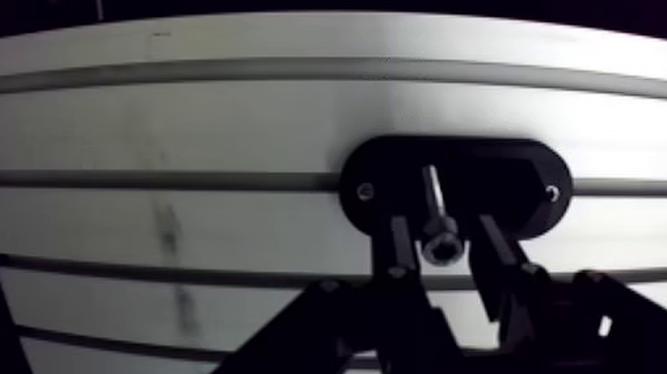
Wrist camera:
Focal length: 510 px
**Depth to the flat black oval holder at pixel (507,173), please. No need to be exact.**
From the lens, the flat black oval holder at pixel (507,173) is about 8 in away.

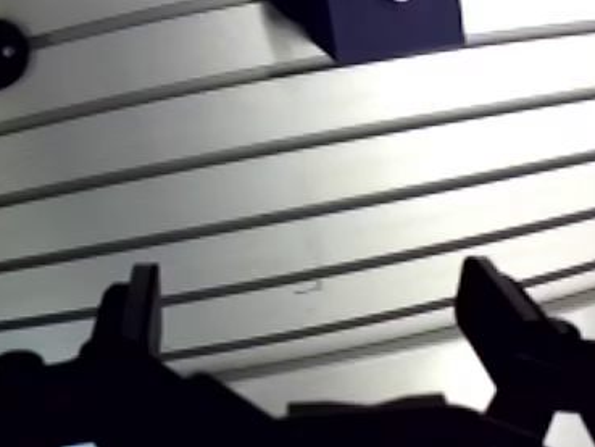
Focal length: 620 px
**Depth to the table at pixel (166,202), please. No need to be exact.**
From the lens, the table at pixel (166,202) is about 16 in away.

